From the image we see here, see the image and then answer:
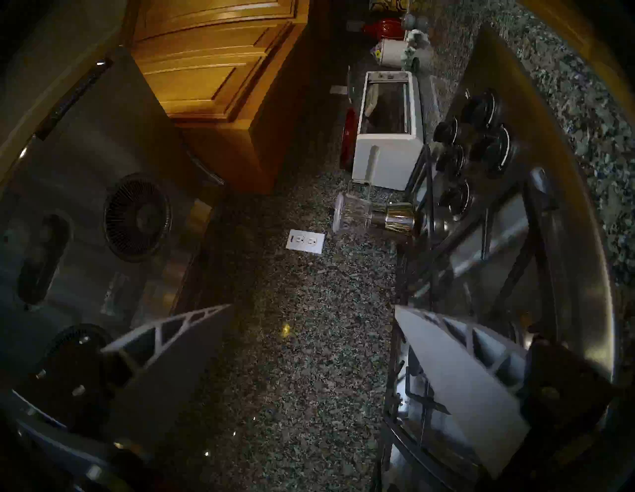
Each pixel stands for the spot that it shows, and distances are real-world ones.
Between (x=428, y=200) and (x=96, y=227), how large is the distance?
672 mm

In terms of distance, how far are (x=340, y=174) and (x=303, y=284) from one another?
425 mm

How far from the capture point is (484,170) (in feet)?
0.92

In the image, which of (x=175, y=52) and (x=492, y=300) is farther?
(x=175, y=52)

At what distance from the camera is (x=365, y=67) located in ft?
3.88

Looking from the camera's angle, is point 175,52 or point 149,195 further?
point 175,52

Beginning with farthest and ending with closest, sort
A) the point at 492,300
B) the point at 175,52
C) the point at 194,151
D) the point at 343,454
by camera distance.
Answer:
the point at 175,52 → the point at 194,151 → the point at 343,454 → the point at 492,300

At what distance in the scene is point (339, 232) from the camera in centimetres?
59.7

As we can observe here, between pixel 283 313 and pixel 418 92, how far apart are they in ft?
2.68

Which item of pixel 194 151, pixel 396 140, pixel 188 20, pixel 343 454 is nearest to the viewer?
pixel 343 454

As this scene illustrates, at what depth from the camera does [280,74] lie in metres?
0.72

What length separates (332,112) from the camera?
1022 mm

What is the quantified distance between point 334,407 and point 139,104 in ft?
2.82

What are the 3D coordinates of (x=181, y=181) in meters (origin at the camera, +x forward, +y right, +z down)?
(0.682, -0.388, -0.185)

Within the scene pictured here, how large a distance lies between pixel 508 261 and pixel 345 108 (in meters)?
1.03

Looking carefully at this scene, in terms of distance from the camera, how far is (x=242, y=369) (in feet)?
1.98

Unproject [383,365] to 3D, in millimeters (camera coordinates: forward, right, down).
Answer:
(592, 179, 310)

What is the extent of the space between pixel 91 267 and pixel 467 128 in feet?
2.45

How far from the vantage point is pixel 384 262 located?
71.1 cm

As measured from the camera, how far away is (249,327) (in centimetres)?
65.0

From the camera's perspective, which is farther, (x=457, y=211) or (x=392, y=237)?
(x=392, y=237)

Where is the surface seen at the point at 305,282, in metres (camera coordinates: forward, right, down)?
(0.697, -0.022, 0.113)

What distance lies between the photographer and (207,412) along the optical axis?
0.56 m
